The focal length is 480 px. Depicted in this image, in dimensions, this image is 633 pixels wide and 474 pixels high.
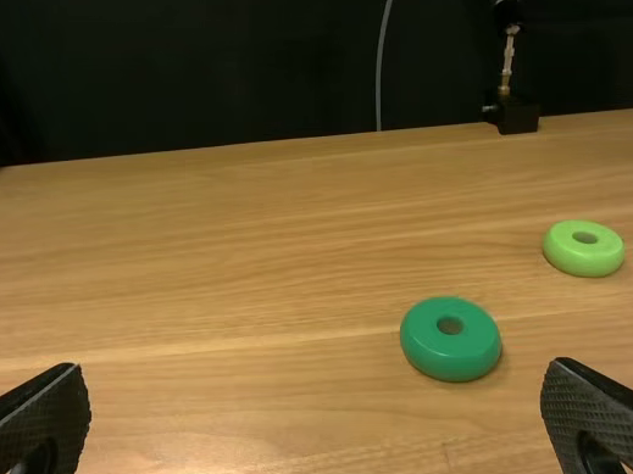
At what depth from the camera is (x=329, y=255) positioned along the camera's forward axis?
389 millimetres

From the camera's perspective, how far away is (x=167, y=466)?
9.55 inches

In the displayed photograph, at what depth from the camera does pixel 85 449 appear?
0.830 ft

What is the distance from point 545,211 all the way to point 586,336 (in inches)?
6.06

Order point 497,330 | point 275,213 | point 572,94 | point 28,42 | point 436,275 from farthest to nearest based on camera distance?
point 572,94 > point 28,42 > point 275,213 > point 436,275 > point 497,330

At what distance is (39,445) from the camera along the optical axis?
68 millimetres

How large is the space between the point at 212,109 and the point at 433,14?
329mm

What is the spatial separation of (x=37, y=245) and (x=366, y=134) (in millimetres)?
389

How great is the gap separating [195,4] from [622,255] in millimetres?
551

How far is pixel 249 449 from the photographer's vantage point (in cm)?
24.8

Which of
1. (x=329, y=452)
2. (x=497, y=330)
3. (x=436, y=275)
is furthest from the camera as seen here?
(x=436, y=275)

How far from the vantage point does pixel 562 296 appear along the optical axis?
32.8 cm

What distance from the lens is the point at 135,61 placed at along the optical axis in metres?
0.626

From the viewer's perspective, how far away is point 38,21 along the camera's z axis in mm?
590

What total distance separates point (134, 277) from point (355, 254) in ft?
0.585

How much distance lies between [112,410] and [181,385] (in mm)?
39

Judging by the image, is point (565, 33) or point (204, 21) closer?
point (204, 21)

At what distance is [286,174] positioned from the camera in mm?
522

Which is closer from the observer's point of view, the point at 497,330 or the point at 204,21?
the point at 497,330

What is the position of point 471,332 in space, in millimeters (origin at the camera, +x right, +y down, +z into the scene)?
(89, 55, 279)

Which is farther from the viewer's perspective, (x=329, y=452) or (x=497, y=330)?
(x=497, y=330)

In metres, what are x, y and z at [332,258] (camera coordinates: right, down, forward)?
(0.013, 0.017, 0.384)

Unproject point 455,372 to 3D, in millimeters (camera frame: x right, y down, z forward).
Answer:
(76, 74, 266)
